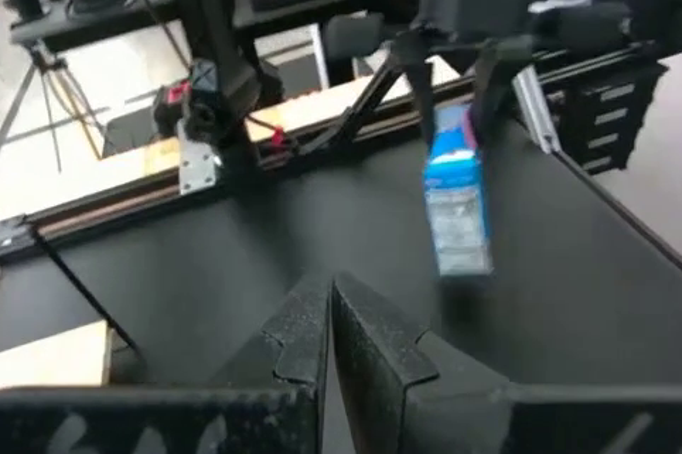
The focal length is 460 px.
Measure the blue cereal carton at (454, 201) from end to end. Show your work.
Real size ≈ 13.7 cm
Endpoints: (444, 110), (463, 275)
Apparent size = √((463 − 444)² + (275 − 110)²) = 166 px
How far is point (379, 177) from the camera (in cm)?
57.1
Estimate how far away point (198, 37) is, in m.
0.48
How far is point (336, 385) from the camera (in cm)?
39.7
